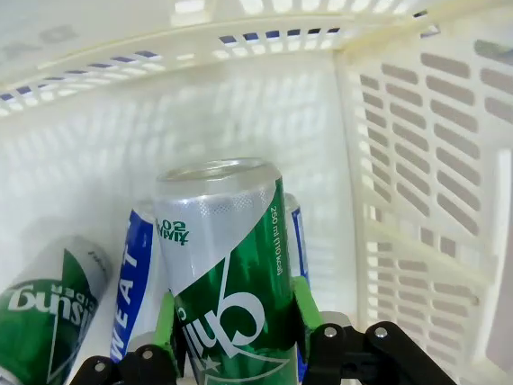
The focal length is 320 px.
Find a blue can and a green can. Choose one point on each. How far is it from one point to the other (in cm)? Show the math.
Blue can: pixel (137, 279), depth ≈ 17.7 cm
Green can: pixel (229, 269), depth ≈ 10.9 cm
Gap in the image plane ≈ 5.6 cm
Depth gap = 17.7 − 10.9 = 6.8 cm
Straight-line distance = √(gap in the image plane² + depth gap²) = √(5.6² + 6.8²) = 8.8 cm
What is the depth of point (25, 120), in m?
0.184
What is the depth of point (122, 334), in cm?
18.7
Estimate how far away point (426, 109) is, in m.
0.138
